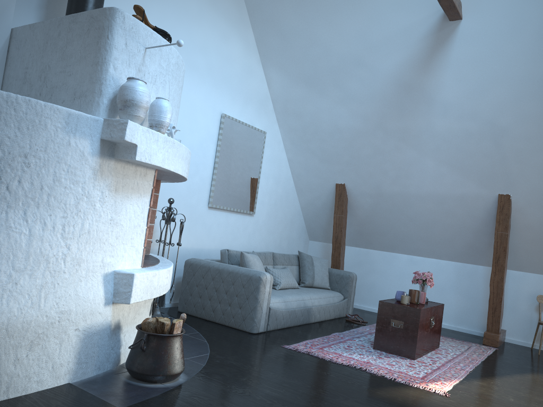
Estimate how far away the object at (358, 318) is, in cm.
625.1
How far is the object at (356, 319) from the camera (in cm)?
610.2
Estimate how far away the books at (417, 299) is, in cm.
537.6
